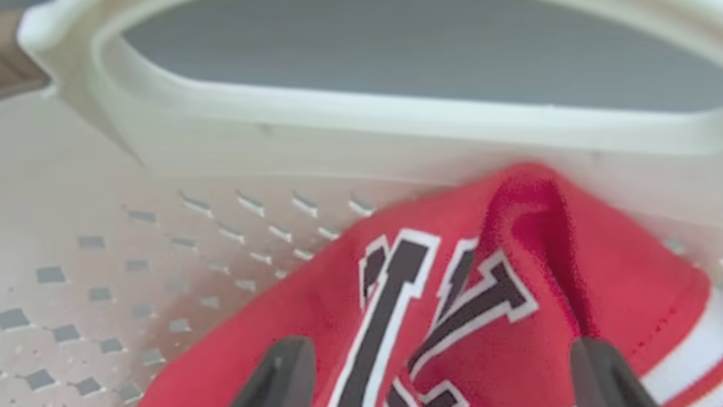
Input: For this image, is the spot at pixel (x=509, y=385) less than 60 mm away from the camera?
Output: No
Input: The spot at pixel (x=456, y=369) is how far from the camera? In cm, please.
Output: 14
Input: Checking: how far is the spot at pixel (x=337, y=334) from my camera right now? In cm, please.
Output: 14
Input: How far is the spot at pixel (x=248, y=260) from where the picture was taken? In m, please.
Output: 0.16
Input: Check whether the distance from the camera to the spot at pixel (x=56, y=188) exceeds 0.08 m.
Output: Yes
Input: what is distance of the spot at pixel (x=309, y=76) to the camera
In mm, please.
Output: 286
